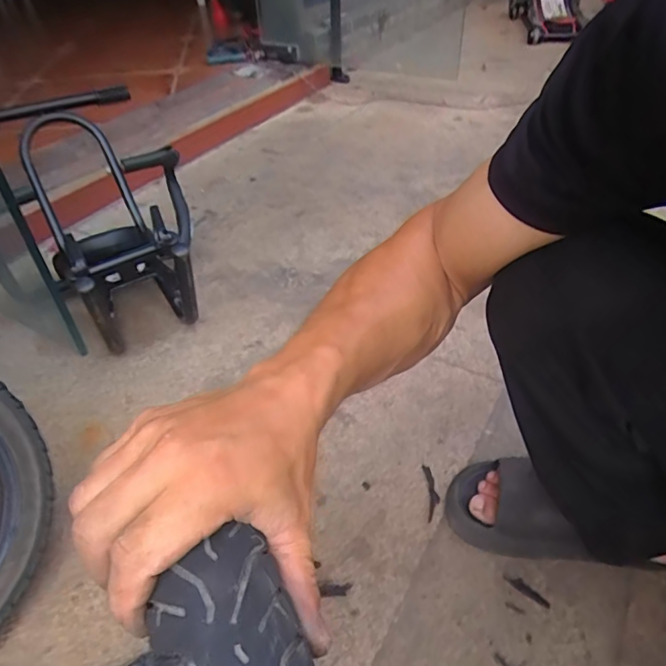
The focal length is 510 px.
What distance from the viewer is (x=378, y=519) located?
0.616m

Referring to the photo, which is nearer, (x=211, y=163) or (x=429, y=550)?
(x=429, y=550)

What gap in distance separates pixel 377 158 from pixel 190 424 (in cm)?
126.1

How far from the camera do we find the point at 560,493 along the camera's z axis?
498 millimetres

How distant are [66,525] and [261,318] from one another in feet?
1.393

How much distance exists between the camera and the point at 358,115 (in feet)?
5.336

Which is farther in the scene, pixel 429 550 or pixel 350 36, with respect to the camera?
pixel 350 36

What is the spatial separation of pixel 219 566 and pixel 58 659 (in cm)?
44.2

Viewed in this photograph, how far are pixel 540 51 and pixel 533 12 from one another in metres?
0.350

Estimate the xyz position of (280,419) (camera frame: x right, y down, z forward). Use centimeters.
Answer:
(-2.6, 4.3, 25.4)

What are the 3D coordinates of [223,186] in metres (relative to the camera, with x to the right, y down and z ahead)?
(-0.263, -0.353, 1.242)

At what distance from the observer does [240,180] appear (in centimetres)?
129.0

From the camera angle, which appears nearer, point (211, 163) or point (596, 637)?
point (596, 637)

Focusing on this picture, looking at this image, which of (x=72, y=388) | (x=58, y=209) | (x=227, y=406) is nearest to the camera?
(x=227, y=406)

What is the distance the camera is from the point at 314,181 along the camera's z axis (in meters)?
1.271

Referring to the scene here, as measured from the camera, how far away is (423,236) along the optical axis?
0.376 m

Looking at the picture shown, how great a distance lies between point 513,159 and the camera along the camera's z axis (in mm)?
304

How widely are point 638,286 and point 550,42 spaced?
87.20 inches

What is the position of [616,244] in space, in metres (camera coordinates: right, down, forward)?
(0.153, -0.048, 0.278)

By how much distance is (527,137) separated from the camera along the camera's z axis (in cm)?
29.9

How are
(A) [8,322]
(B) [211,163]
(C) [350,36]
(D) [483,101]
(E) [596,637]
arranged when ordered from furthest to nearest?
(C) [350,36] > (D) [483,101] > (B) [211,163] > (A) [8,322] > (E) [596,637]

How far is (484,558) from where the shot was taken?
22.76 inches

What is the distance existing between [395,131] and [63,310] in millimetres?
1173
